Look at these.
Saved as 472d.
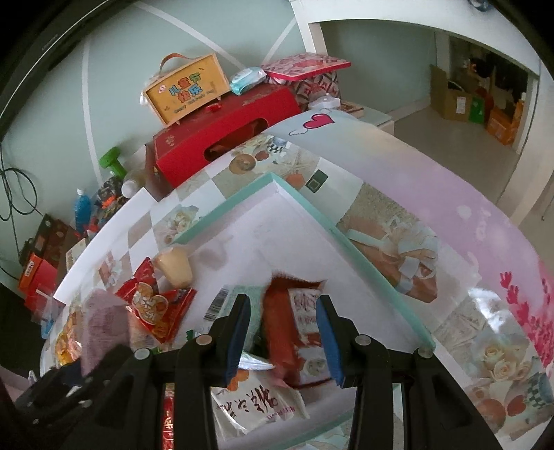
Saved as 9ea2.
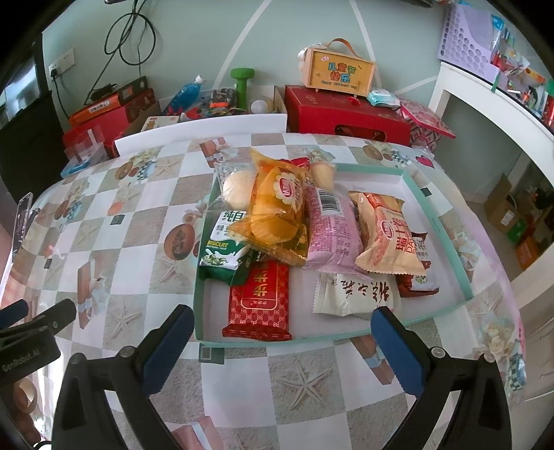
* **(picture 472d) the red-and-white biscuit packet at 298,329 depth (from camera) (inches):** 5
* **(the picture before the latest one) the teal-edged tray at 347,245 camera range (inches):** 6
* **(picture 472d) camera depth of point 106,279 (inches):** 11
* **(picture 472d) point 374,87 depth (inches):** 29
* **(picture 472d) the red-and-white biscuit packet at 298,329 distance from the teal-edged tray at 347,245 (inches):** 3
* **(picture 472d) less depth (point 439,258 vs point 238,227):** point 439,258
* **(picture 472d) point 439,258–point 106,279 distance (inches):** 18
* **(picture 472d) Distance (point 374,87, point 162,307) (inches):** 45
